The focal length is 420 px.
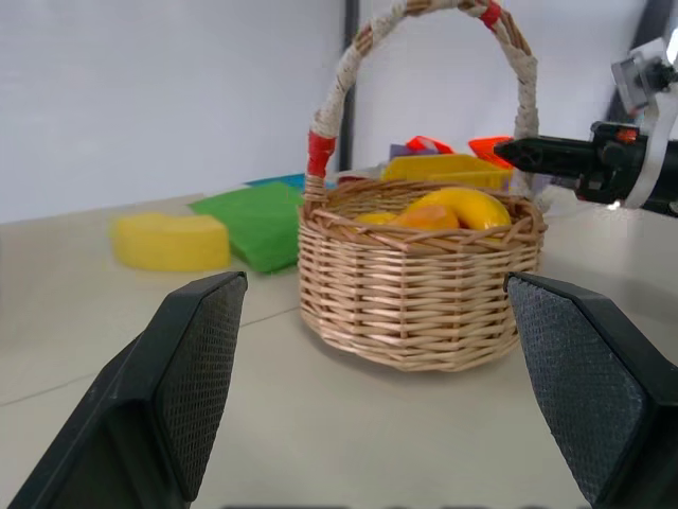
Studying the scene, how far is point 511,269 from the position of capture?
10.27 inches

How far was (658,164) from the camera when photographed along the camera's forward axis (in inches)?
11.42

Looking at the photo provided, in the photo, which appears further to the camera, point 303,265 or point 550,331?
point 303,265

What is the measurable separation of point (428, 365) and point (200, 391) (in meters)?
0.216

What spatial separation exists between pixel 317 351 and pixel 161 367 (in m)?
0.266

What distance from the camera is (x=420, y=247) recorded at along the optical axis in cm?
23.8

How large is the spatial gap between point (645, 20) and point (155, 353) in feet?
3.868

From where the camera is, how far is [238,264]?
44.5 centimetres

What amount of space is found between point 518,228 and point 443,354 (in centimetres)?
9.2

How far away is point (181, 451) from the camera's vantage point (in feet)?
0.213

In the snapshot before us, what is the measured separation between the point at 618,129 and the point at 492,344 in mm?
186

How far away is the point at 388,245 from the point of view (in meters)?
0.245

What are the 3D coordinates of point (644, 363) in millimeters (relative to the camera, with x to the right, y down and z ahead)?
(46, 16, 62)

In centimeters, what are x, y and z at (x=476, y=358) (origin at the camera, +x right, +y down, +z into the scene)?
(9.3, 7.0, 28.5)

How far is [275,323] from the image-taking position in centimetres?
34.3

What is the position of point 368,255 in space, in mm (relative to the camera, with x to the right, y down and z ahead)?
(17, -1, 250)

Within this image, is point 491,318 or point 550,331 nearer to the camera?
point 550,331

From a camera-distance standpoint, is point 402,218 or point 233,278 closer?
point 233,278

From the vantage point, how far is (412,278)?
24.4 centimetres

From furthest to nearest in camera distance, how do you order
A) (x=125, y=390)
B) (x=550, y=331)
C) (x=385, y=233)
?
(x=385, y=233), (x=550, y=331), (x=125, y=390)

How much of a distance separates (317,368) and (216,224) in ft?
0.727

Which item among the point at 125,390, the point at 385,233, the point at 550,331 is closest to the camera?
the point at 125,390

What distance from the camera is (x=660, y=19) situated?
0.864m
